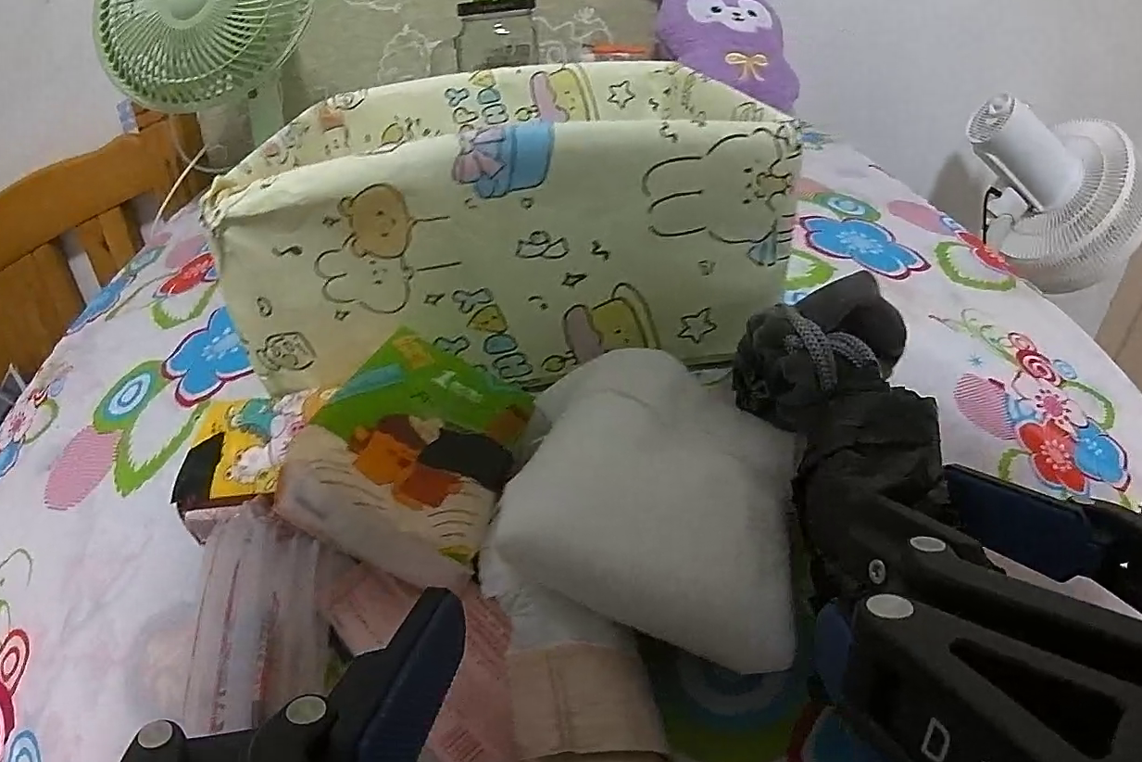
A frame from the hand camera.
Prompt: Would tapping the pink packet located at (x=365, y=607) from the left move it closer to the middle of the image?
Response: Yes

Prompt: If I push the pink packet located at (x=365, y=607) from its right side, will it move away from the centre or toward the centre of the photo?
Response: Away from the centre

